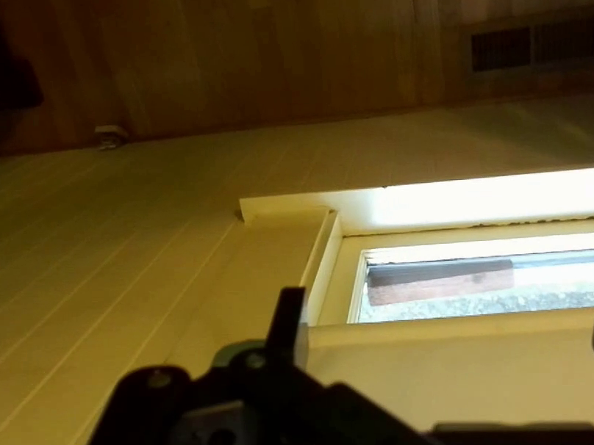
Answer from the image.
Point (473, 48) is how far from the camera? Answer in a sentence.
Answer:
The estimated depth of point (473, 48) from the camera is 1.25 m.
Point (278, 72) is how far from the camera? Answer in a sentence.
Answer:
The estimated depth of point (278, 72) from the camera is 1.37 m.
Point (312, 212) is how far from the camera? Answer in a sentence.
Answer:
The estimated depth of point (312, 212) from the camera is 0.86 m.
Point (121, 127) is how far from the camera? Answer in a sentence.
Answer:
The estimated depth of point (121, 127) from the camera is 1.53 m.
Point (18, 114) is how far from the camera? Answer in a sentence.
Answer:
The estimated depth of point (18, 114) from the camera is 1.59 m.
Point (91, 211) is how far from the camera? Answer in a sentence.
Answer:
The estimated depth of point (91, 211) from the camera is 1.06 m.
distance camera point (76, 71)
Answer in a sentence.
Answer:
The depth of point (76, 71) is 1.48 m.
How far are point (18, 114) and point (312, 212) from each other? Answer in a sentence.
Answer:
The segment joining point (18, 114) and point (312, 212) has a length of 1.11 m.
